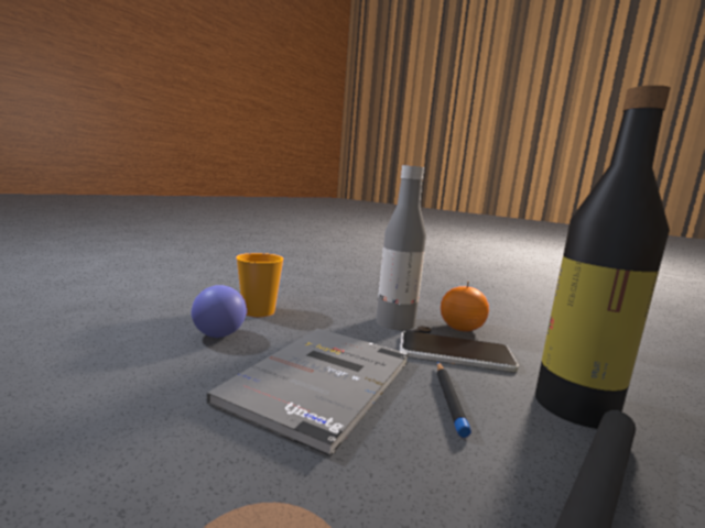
**Question:** what is distance of the phone @ (458, 351) to the camera
(in cm)
**Answer:** Roughly 47.4cm.

**Question:** Can you tell if the bottle @ (402, 256) is closer to the camera than the ball @ (218, 311)? True or false?
**Answer:** false

**Question:** Report the depth value at pixel (96, 342). (in cm)
**Answer:** About 43.6cm.

**Question:** Is the marker @ (453, 403) farther from the camera than pixel (3, 473), or is it the other way around?
**Answer:** The marker @ (453, 403) is further away.

